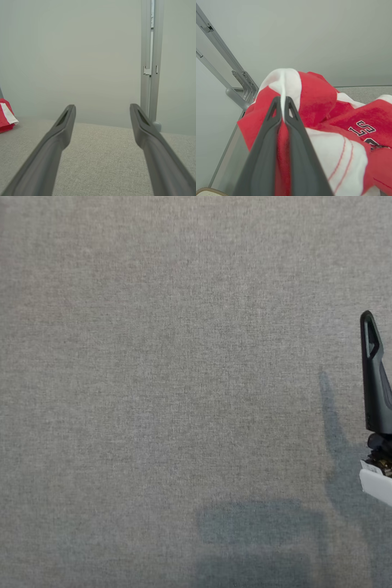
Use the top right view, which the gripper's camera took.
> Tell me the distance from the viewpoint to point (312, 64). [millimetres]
569 mm.
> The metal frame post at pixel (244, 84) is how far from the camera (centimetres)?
73.7 cm.
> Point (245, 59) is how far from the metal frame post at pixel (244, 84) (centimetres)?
16.7 cm.
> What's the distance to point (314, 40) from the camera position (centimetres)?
48.0 cm.
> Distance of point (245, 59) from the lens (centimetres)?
62.4 cm.
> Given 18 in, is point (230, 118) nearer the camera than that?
Nope.
